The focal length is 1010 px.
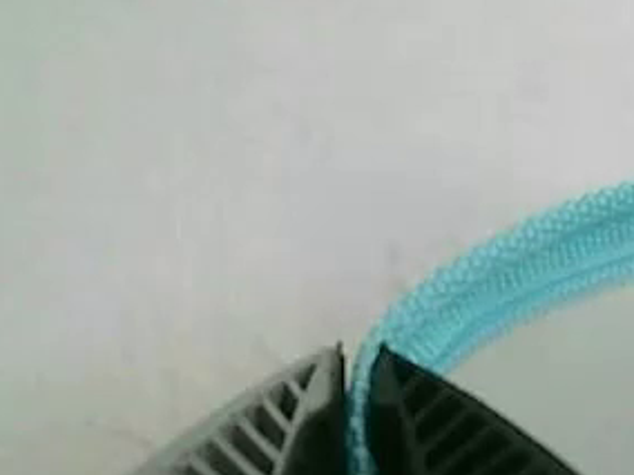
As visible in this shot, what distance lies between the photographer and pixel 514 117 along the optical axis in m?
0.37

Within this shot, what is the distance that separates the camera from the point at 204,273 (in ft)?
1.19

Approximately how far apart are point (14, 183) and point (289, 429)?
30.3 cm

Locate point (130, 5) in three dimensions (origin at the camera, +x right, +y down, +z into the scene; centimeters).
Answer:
(-7.8, -9.8, 42.7)

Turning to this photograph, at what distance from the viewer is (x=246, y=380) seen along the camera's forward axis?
34.2 cm

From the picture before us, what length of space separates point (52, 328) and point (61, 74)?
4.37 inches

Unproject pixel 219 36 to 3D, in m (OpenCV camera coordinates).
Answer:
(-0.039, -0.082, 0.410)

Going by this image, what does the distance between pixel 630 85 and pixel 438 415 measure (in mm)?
274

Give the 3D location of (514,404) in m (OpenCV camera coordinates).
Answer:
(0.062, 0.053, 0.318)

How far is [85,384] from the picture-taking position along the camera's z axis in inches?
13.89

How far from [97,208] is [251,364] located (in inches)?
3.53

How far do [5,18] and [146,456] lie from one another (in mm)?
206

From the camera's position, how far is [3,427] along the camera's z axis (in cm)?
35.2

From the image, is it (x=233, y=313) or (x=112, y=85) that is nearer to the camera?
(x=233, y=313)

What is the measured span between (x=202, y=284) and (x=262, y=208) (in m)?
0.04

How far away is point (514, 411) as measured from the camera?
31.7 centimetres

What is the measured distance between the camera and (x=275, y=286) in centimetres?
35.5

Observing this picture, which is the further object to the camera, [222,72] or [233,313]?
[222,72]

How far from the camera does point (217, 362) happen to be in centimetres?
34.6

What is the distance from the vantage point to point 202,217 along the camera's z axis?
373mm
